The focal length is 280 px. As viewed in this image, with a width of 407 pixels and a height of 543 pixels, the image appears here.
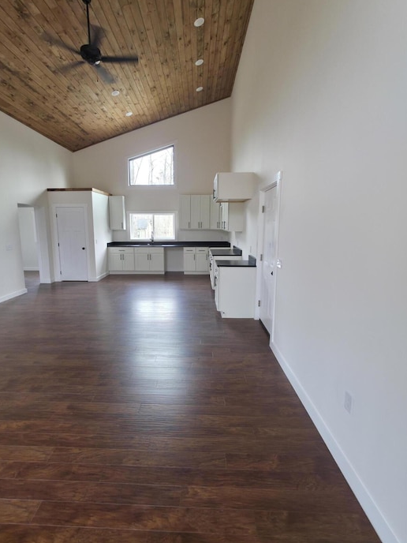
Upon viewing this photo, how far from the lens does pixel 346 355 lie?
5.72ft

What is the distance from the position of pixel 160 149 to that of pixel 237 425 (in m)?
7.78

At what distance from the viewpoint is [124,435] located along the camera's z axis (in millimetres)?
1994

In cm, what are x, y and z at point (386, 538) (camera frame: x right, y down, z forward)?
(85, 125, 139)

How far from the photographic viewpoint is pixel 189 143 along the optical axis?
26.2 feet

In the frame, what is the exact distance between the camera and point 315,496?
162 centimetres

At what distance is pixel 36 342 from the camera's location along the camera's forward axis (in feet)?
11.5

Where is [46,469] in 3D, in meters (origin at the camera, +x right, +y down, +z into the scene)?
(-0.99, 1.23, 1.70)

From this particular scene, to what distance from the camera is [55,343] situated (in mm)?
3459

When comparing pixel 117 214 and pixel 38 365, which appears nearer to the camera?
pixel 38 365

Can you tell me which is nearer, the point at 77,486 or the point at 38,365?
the point at 77,486

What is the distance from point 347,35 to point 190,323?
3.51m

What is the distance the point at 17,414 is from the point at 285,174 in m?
3.25

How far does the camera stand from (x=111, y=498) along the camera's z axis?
1537 mm

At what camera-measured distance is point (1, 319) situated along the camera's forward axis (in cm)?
427

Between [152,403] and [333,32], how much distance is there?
9.91ft

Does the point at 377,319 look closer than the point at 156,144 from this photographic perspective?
Yes

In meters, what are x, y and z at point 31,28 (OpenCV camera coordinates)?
(-2.23, -3.15, 3.37)

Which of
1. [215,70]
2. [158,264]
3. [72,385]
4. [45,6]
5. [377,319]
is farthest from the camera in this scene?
[158,264]

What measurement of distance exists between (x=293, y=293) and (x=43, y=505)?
92.5 inches

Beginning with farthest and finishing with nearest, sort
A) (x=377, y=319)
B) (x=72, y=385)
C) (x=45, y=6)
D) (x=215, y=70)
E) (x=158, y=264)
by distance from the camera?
(x=158, y=264), (x=215, y=70), (x=45, y=6), (x=72, y=385), (x=377, y=319)

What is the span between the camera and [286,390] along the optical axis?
102 inches

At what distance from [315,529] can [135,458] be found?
1.06m
